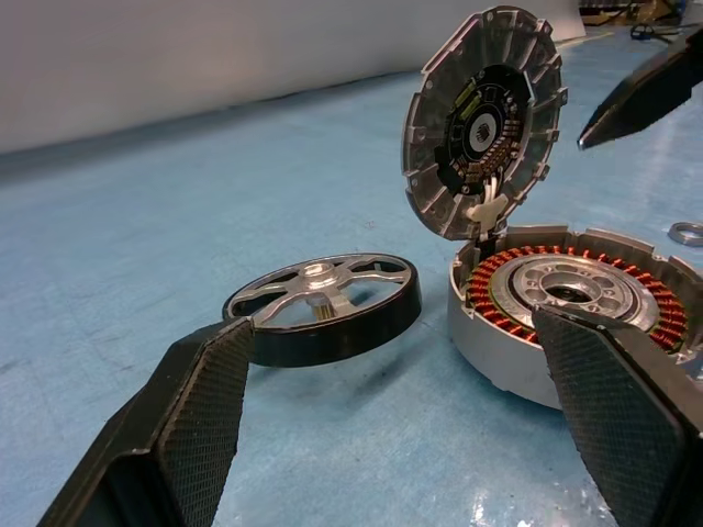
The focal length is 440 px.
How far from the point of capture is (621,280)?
6.58 inches

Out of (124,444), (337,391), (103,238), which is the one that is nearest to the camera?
(124,444)

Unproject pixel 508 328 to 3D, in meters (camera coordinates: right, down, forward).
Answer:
(0.055, 0.020, 0.153)

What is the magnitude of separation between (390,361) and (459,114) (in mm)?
102

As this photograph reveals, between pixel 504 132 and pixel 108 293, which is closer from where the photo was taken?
pixel 504 132

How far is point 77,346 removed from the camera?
195mm

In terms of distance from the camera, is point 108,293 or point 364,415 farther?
point 108,293

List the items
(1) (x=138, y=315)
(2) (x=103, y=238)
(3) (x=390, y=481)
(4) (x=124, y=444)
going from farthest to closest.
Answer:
1. (2) (x=103, y=238)
2. (1) (x=138, y=315)
3. (3) (x=390, y=481)
4. (4) (x=124, y=444)

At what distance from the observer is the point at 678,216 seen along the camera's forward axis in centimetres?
26.6

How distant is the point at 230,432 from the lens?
0.286 feet

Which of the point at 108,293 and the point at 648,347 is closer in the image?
the point at 648,347

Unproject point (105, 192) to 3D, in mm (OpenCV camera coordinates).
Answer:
(-204, -66, 352)

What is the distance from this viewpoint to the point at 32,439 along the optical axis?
0.15 m

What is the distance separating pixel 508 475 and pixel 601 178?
270 millimetres

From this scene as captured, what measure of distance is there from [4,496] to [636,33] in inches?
53.26

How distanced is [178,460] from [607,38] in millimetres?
1276

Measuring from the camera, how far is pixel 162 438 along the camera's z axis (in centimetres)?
6.2

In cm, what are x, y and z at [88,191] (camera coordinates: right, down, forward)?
(-22.2, -6.8, 35.7)

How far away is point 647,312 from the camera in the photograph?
0.498ft

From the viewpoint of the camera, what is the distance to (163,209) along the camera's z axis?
1.038 feet

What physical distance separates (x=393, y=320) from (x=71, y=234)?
252mm

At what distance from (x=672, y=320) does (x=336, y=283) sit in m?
0.12

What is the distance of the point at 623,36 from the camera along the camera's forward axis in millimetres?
1028
